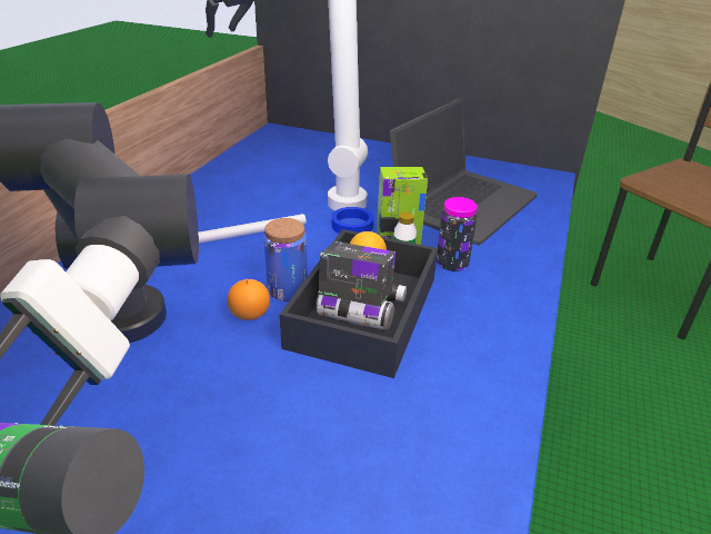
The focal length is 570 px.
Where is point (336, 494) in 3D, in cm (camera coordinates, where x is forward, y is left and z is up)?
(74.7, 2.5, -29.7)

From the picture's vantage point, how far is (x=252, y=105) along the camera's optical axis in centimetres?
178.1

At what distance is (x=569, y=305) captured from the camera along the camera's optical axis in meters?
2.202

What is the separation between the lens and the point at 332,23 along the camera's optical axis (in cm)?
117.8

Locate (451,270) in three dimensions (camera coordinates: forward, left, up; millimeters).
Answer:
(1188, -200, -8)

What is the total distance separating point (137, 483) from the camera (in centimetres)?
43.9

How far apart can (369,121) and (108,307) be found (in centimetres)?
131.5

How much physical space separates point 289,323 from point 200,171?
782 millimetres

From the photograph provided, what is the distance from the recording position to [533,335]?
1026 mm

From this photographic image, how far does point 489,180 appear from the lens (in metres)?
1.537

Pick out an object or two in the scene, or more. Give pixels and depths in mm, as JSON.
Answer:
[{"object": "jar", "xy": [457, 234], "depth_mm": 1135}, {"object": "laptop", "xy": [449, 171], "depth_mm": 1522}, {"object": "box", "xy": [401, 198], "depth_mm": 1199}]

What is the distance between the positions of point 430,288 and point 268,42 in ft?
3.409

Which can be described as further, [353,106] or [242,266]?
[353,106]

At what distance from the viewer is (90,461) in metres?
0.400

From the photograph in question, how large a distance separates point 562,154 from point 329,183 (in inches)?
26.16

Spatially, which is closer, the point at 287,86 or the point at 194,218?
the point at 194,218

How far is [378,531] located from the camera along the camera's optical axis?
706 mm
